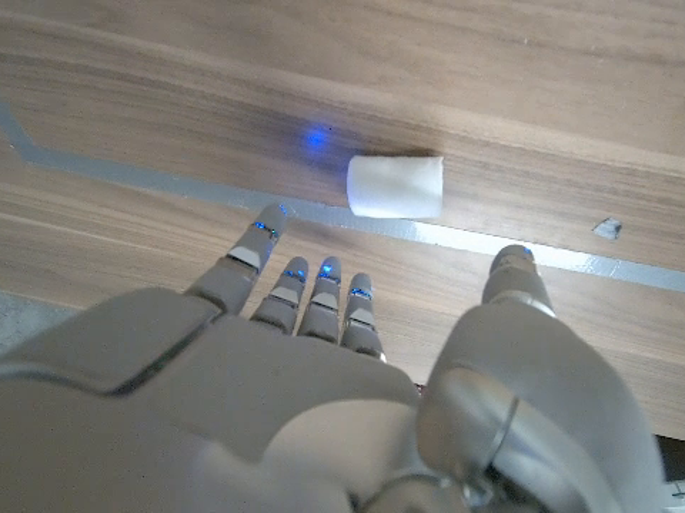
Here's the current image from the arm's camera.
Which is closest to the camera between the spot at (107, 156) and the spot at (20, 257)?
The spot at (107, 156).

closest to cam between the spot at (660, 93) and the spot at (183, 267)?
The spot at (660, 93).

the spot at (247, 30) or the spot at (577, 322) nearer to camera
The spot at (247, 30).

